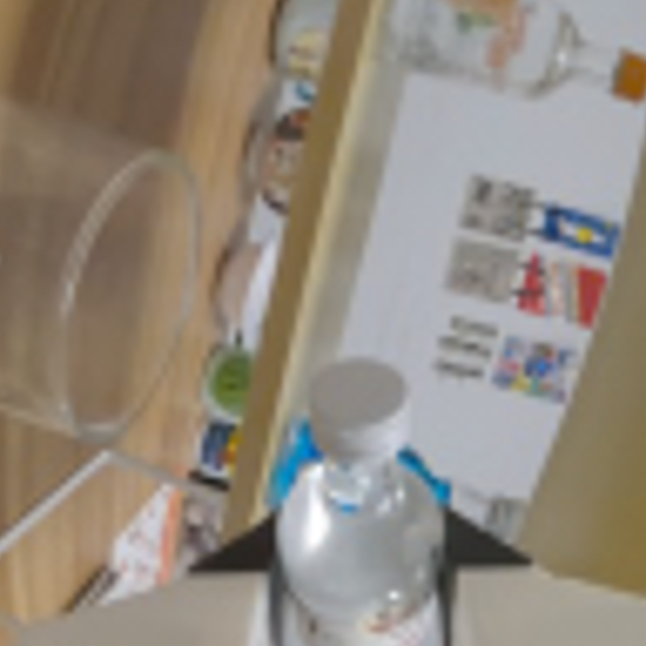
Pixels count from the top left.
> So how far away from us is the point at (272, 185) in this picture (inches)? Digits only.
22.4
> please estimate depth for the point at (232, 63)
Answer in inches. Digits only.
18.4
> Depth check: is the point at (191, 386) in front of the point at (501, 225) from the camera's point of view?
Yes
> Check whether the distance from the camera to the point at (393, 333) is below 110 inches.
Yes
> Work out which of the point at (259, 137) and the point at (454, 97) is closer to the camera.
point at (259, 137)
